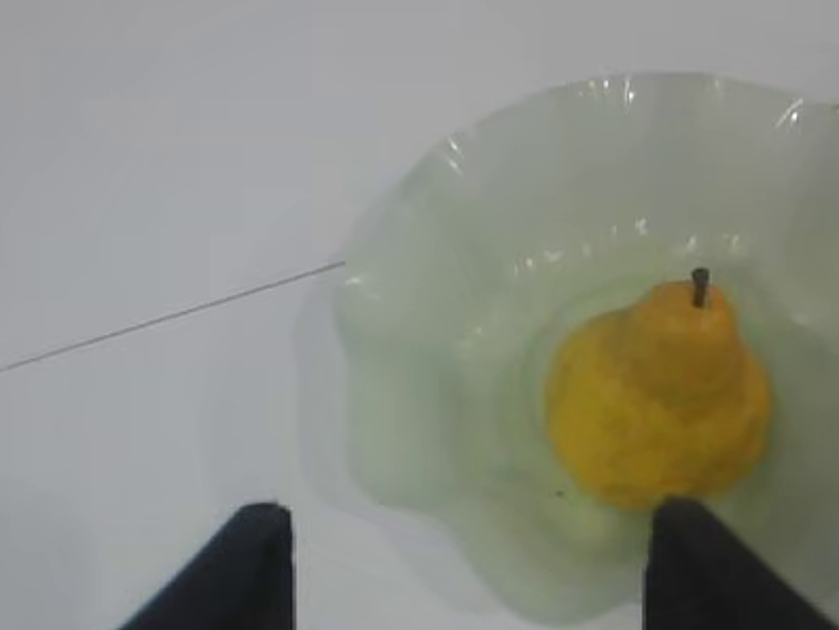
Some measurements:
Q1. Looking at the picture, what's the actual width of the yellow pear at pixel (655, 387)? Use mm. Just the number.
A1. 71

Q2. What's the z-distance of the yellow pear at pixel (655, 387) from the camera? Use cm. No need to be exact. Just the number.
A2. 32

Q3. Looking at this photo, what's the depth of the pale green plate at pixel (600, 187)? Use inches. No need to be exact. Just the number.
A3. 17

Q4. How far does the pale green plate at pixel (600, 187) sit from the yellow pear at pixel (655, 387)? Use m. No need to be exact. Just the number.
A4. 0.13

